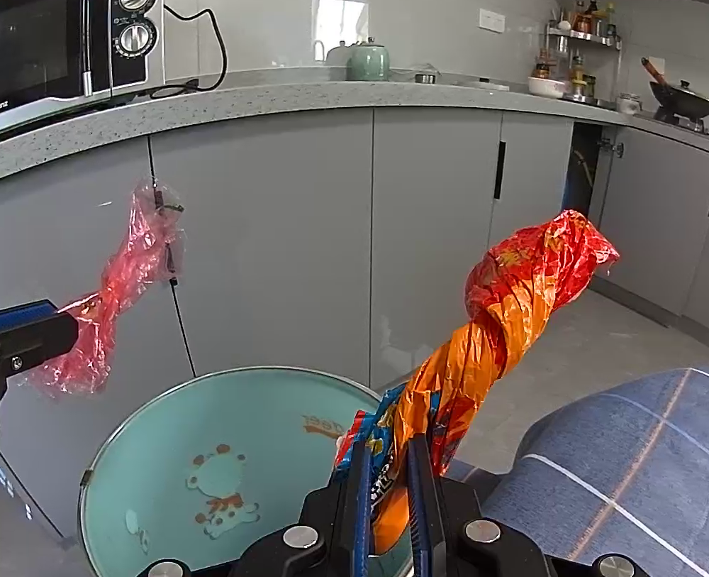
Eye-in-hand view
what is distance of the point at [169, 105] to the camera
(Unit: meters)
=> Its depth is about 0.521 m.
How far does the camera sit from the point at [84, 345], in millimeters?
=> 174 mm from the camera.
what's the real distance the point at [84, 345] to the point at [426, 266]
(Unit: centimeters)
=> My estimate is 89.2 cm.
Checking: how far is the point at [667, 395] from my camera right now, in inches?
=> About 10.3 in from the camera.
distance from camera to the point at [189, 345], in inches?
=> It's 28.0 in away.
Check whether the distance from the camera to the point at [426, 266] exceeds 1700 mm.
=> No.
